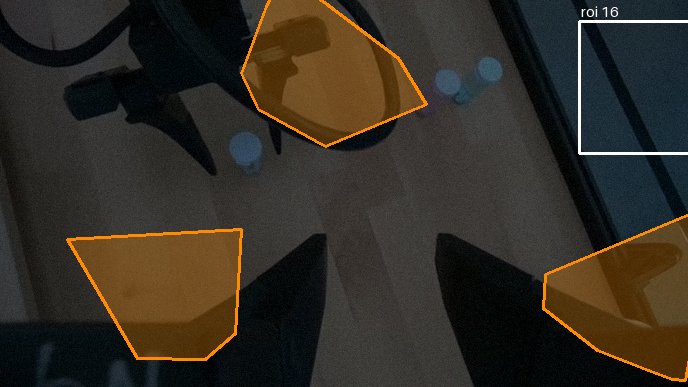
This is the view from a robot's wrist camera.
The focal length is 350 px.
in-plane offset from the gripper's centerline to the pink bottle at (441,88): right 8.1 cm, then up 3.2 cm
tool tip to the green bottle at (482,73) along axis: 26.6 cm
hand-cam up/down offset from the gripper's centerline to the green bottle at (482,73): up 4.6 cm
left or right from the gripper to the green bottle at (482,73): right
